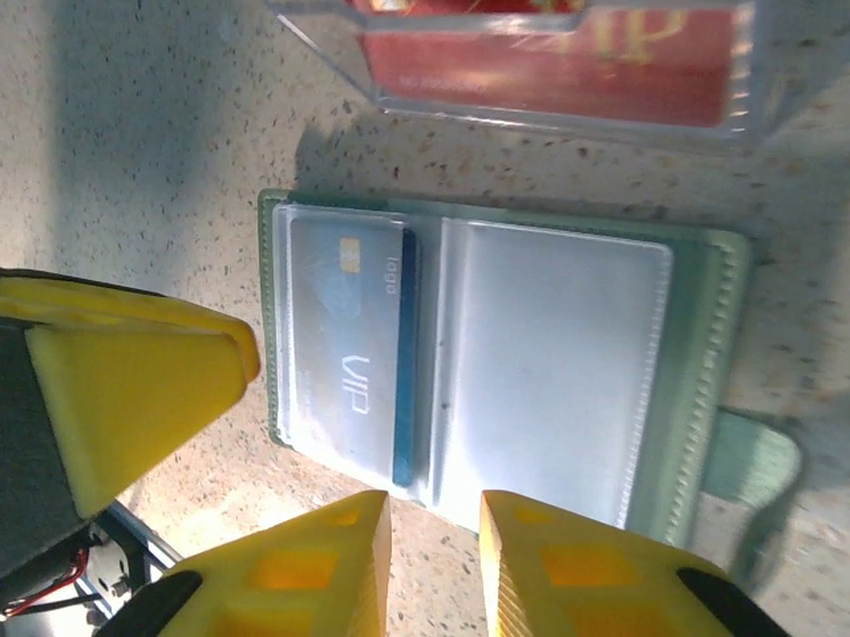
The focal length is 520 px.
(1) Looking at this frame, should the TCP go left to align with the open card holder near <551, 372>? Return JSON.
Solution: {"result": false}
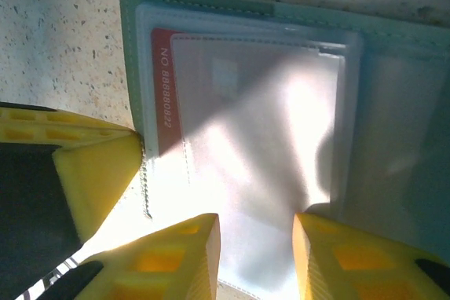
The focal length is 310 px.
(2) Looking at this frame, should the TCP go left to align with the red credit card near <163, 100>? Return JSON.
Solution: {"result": true}
